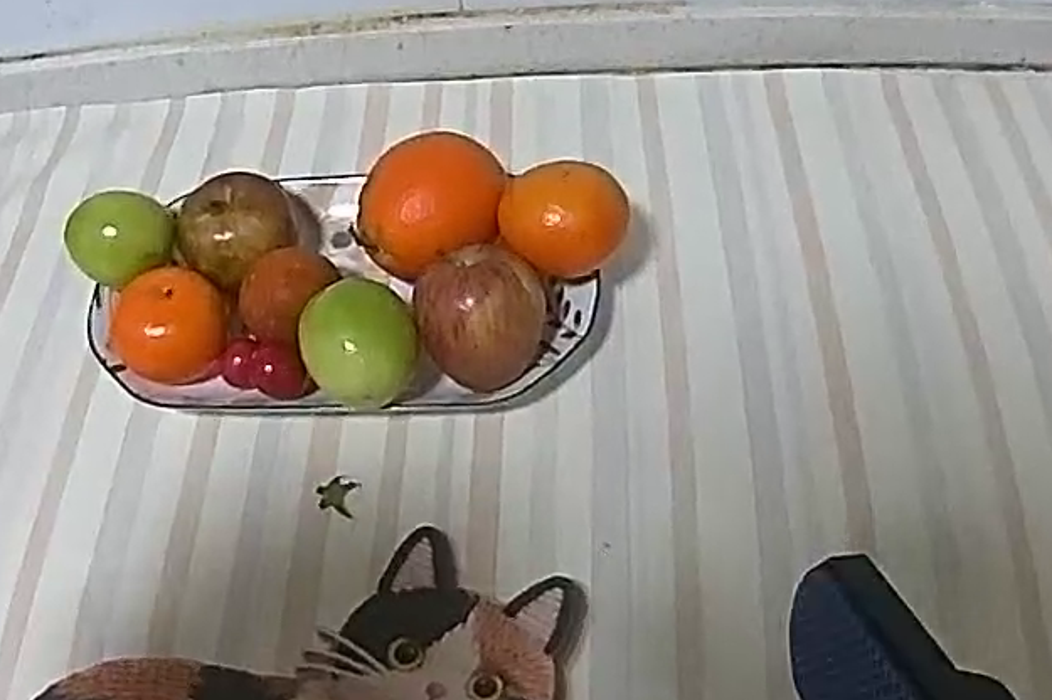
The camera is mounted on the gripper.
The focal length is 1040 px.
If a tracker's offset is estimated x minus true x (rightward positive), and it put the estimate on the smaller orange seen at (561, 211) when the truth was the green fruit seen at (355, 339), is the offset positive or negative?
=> positive
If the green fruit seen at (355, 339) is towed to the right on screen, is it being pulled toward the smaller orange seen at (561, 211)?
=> yes
